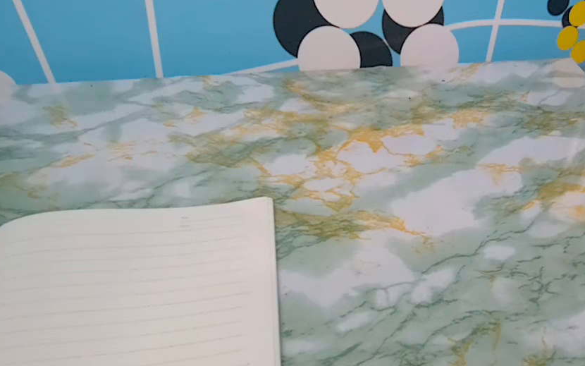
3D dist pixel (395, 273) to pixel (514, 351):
7.2 cm
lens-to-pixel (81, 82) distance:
45.4 cm
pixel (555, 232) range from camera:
26.0 cm
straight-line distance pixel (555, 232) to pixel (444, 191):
7.3 cm
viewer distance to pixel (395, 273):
24.6 cm
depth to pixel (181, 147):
36.1 cm
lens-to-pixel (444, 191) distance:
29.8 cm
